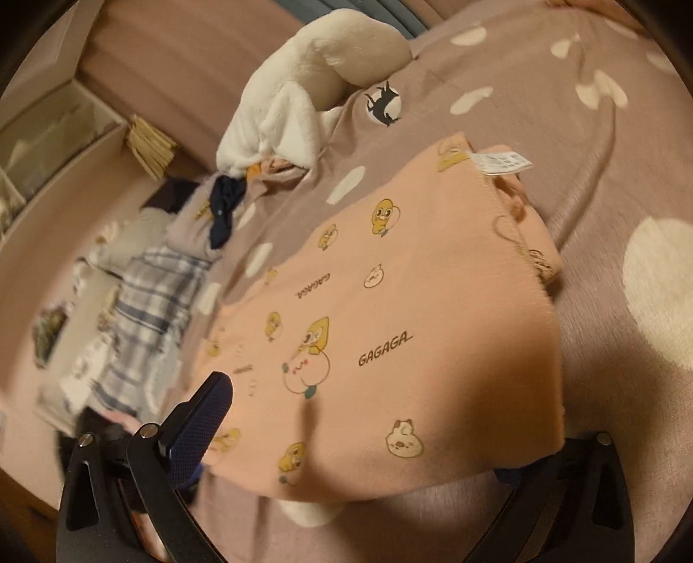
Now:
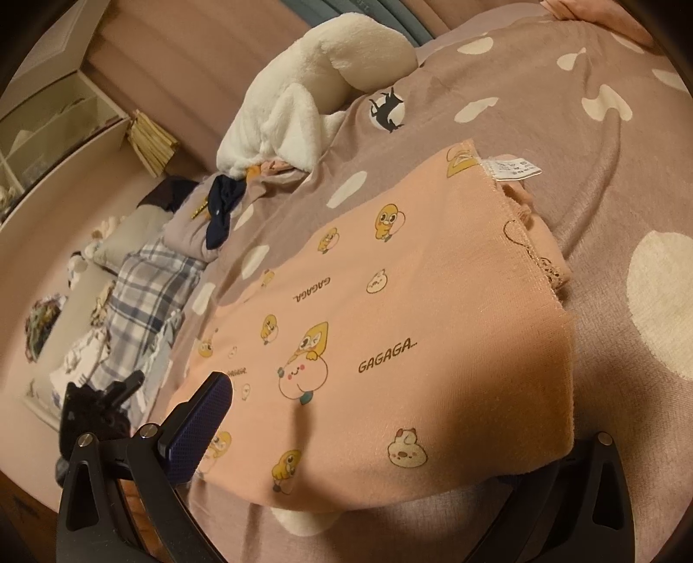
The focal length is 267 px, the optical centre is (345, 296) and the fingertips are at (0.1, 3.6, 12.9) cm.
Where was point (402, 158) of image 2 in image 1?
[398, 153]
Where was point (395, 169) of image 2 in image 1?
[394, 163]
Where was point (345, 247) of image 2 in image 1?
[344, 243]
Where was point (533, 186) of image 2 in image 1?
[527, 174]
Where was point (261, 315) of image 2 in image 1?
[266, 312]
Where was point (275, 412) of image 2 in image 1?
[281, 406]
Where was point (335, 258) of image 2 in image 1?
[334, 255]
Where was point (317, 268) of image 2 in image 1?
[317, 264]
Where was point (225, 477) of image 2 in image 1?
[234, 471]
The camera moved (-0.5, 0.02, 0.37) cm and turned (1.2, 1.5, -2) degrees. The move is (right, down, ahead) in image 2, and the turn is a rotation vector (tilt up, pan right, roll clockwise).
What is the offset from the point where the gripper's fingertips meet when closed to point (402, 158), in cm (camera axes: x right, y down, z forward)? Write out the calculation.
Same point in image 1: (398, 153)
Lens distortion: too large to triangulate
Depth by eye ≈ 27.1 cm
Right of the camera ≈ 6.5 cm
Down from the camera ≈ -15.7 cm
From the fingertips = (right, down, depth) - fingertips = (6.5, -15.7, 27.1) - (0.1, 3.6, 12.9) = (6.4, -19.3, 14.2) cm
Between the fingers? no
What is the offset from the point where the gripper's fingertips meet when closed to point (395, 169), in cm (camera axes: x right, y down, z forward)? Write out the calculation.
Same point in image 1: (394, 163)
Lens distortion: too large to triangulate
Depth by eye ≈ 26.4 cm
Right of the camera ≈ 5.5 cm
Down from the camera ≈ -13.8 cm
From the fingertips = (right, down, depth) - fingertips = (5.5, -13.8, 26.4) - (0.1, 3.6, 12.9) = (5.4, -17.4, 13.5) cm
Between the fingers? no
